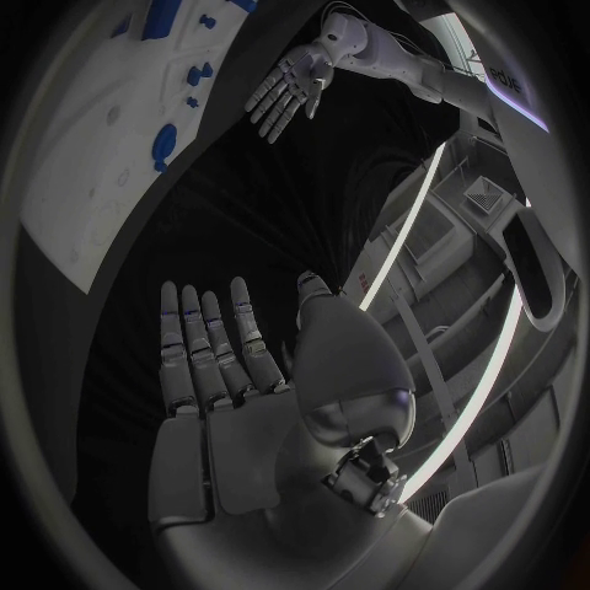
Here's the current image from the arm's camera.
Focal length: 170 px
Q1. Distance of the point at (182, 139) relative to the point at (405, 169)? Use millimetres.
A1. As the crow flies, the point at (405, 169) to the point at (182, 139) is 1477 mm.

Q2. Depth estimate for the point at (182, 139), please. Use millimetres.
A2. From the lens, the point at (182, 139) is about 286 mm away.

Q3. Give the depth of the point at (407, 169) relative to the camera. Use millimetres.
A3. The camera is separated from the point at (407, 169) by 1020 mm.

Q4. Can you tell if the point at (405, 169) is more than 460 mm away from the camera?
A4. Yes

